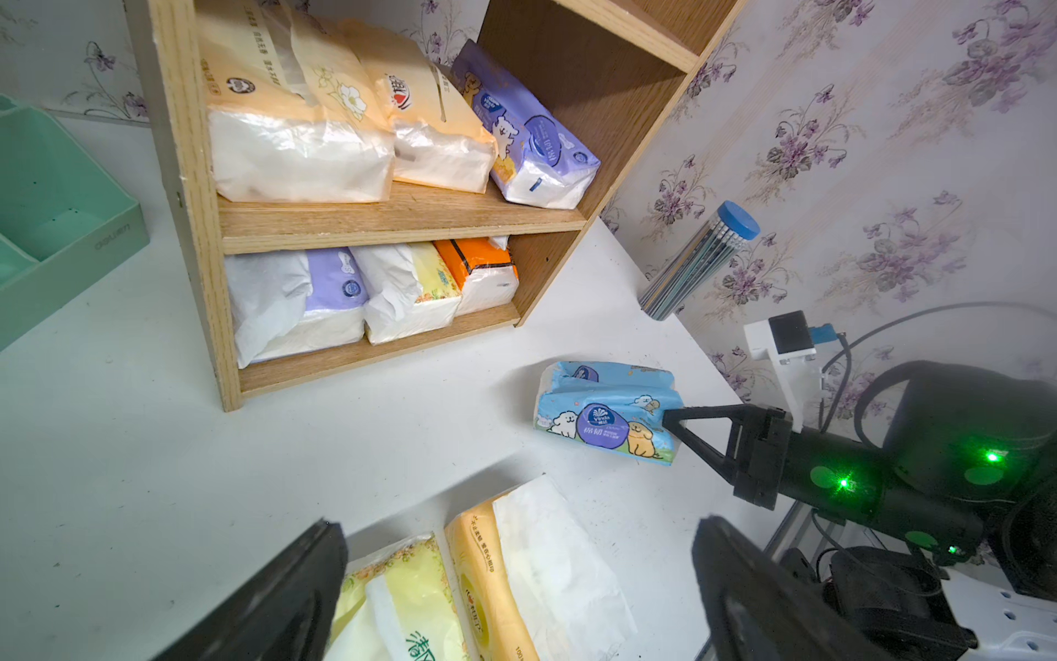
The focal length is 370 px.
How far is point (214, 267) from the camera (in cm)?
19.5
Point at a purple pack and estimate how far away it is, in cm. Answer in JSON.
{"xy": [545, 168], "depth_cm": 31.1}
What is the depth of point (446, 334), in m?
0.414
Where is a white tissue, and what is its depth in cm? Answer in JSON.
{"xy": [570, 602], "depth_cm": 27.5}
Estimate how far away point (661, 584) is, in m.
0.384
